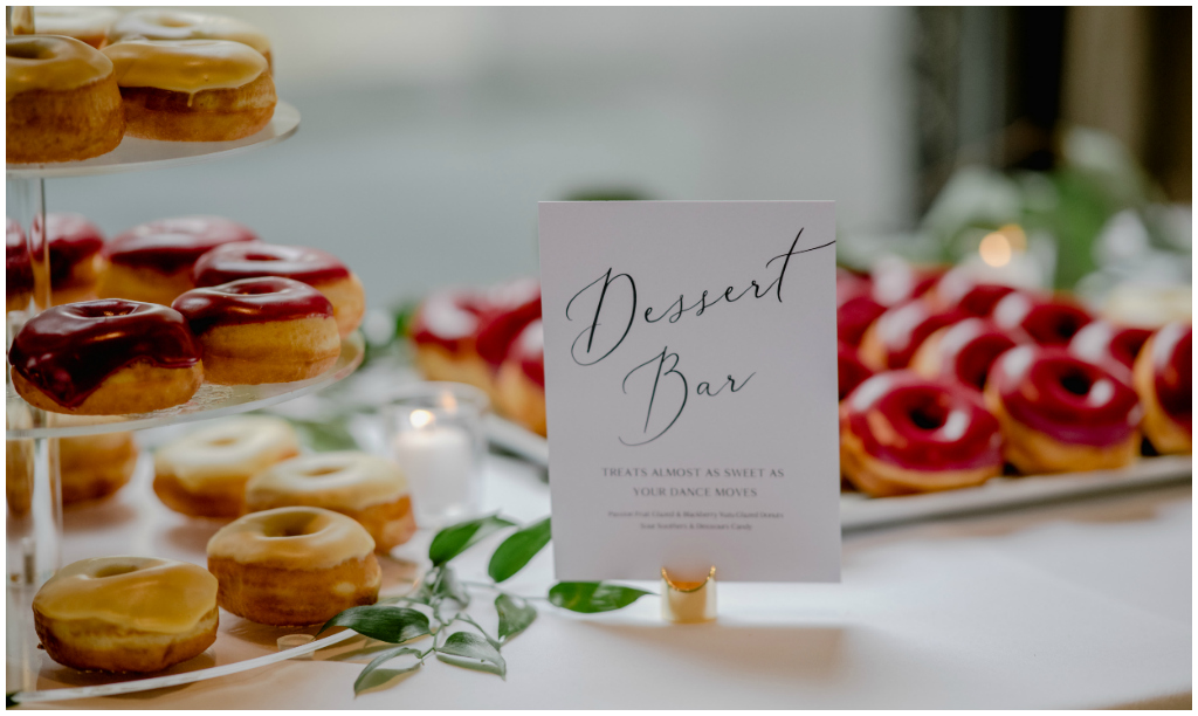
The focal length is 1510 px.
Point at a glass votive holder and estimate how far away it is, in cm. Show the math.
Pixel: (439, 448)
Opposite edges: (429, 381), (449, 522)
Span in the image = √((449 - 429)² + (522 - 381)²) = 142 px
Real span ≈ 7.7 cm
Distance = focal length · real span / span in the image = 1510 · 7.7 / 142 = 81.9 cm
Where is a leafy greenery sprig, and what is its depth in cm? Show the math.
Pixel: (459, 597)
Opposite edges: (319, 630), (651, 592)
Span in the image = √((651 - 319)² + (630 - 592)²) = 334 px
Real span ≈ 14.5 cm
Distance = focal length · real span / span in the image = 1510 · 14.5 / 334 = 65.6 cm
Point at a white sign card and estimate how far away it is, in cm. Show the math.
Pixel: (690, 389)
Opposite edges: (680, 201), (704, 575)
Span in the image = √((704 - 680)² + (575 - 201)²) = 375 px
Real span ≈ 15.9 cm
Distance = focal length · real span / span in the image = 1510 · 15.9 / 375 = 64.0 cm
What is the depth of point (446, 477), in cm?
82.3
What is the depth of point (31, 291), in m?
0.669
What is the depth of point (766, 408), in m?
0.639
